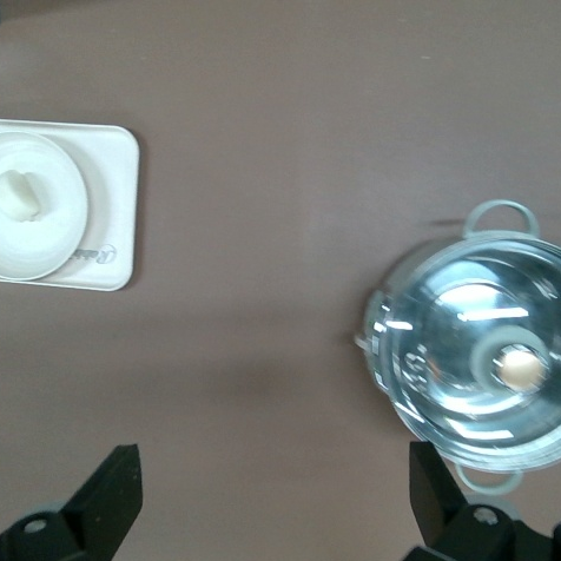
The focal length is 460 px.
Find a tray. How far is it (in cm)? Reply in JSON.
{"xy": [120, 154], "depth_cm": 60.7}
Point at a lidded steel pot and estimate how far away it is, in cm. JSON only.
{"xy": [497, 367], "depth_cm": 41.1}
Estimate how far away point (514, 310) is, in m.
0.547
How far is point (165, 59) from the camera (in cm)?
59.8
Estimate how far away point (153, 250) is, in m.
0.617
